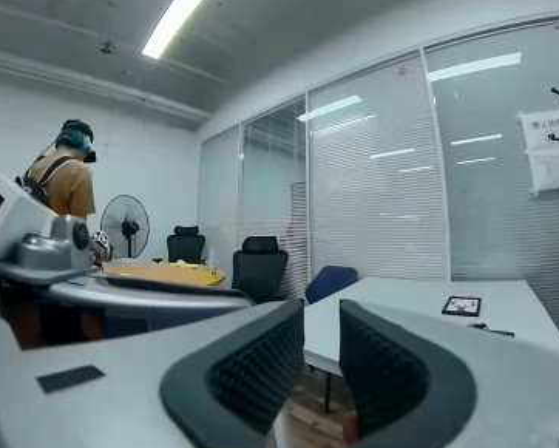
point x=399, y=42 observed depth (cm): 125.5
point x=399, y=42 to point x=362, y=6 straight line (cm): 65.1
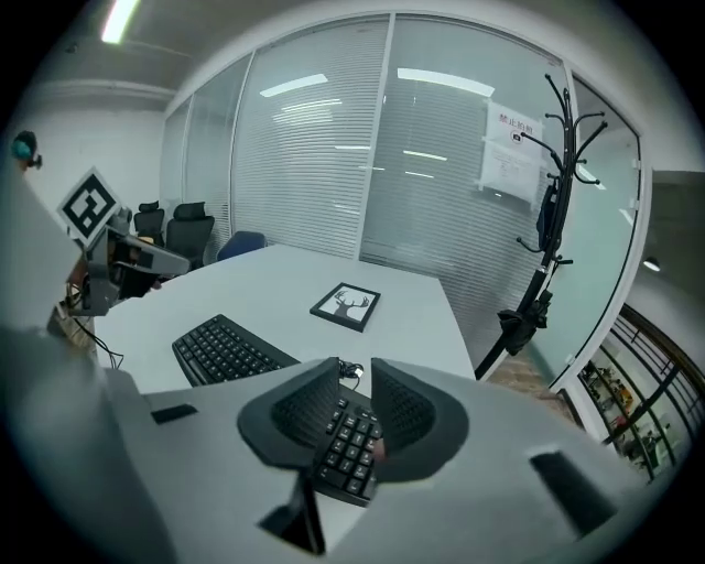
point x=380, y=144 observed depth (cm): 66.7
point x=365, y=415 to point x=380, y=144 straight line (cm): 96.5
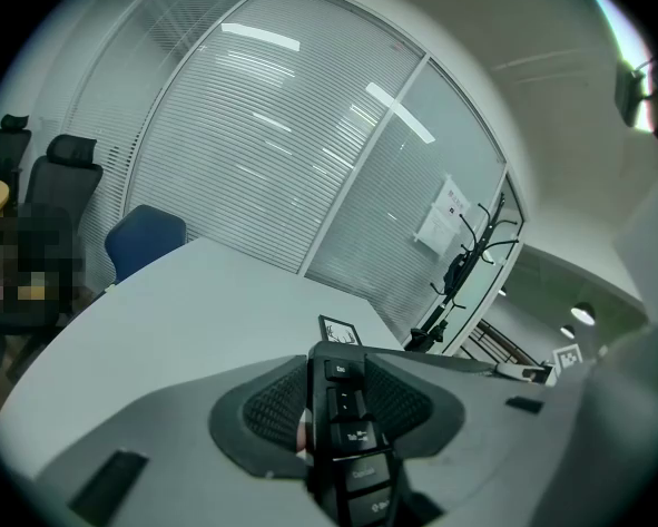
point x=420, y=351 observed depth (cm): 82.8
point x=381, y=289 to point x=271, y=376 straight line (cm): 103.6
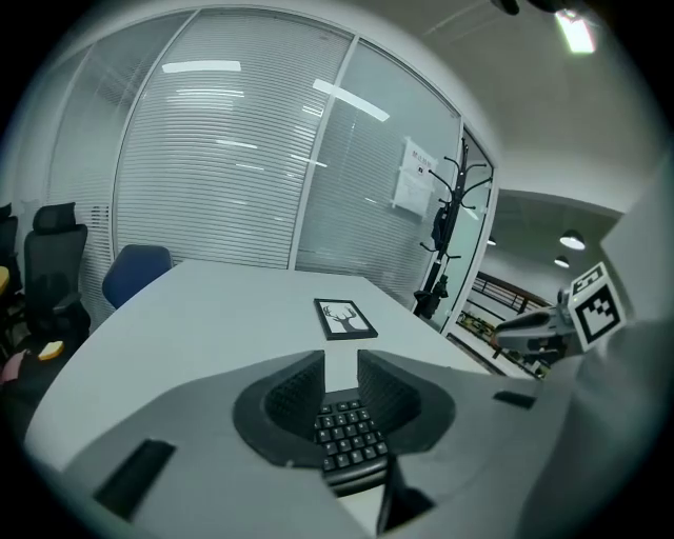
point x=277, y=264 observed depth (cm): 79.2
point x=206, y=294 to point x=423, y=231 straight line (cm): 128.7
